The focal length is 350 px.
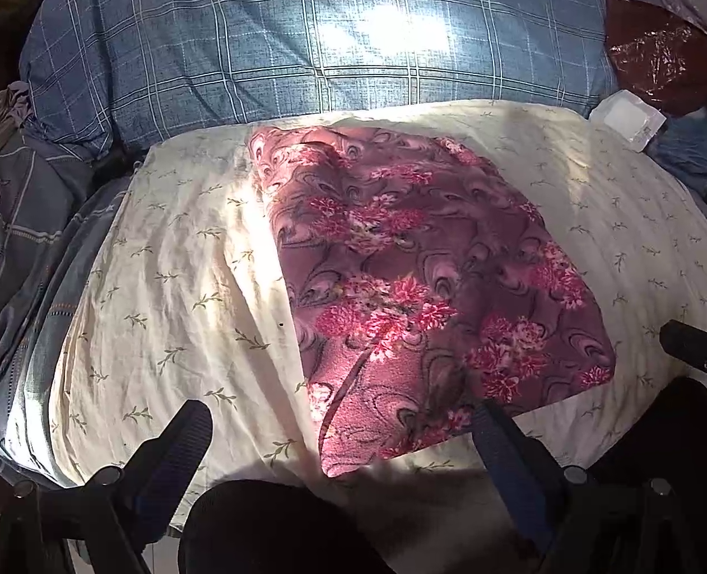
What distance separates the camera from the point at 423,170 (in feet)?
0.90

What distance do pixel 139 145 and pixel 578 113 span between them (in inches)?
28.20

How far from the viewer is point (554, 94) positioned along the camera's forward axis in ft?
1.38

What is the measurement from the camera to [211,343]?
21.5 centimetres

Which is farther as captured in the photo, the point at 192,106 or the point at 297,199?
the point at 192,106

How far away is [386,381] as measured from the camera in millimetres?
160

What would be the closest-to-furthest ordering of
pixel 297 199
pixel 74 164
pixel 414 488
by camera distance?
pixel 414 488, pixel 297 199, pixel 74 164

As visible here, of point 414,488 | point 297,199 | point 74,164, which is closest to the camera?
point 414,488

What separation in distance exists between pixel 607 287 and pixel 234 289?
0.916ft

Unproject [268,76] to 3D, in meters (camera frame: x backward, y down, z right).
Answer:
(-0.401, -0.291, -0.113)

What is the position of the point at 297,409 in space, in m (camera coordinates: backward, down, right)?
(-0.195, 0.073, -0.034)

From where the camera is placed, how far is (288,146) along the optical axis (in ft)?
0.96

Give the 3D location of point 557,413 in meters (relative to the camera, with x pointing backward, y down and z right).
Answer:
(-0.167, 0.072, 0.120)

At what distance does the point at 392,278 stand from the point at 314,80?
1.182 feet

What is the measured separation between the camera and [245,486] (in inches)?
6.55

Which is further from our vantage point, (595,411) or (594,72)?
(594,72)

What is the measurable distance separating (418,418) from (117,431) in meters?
0.20

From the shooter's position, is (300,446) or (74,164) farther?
(74,164)

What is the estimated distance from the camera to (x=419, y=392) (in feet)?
0.52

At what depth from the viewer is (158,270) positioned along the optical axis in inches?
9.75

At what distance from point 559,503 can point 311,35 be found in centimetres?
51.5

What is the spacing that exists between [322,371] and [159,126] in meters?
0.46

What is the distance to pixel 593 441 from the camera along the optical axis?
158mm
